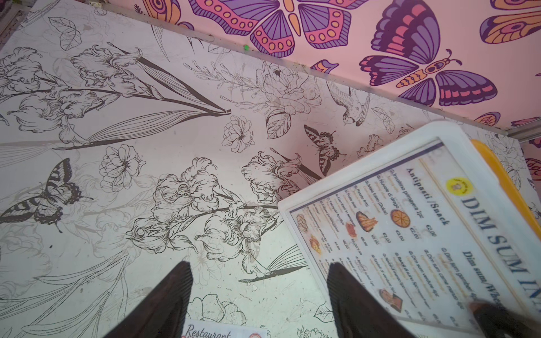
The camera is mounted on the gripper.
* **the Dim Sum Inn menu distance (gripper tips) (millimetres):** 148
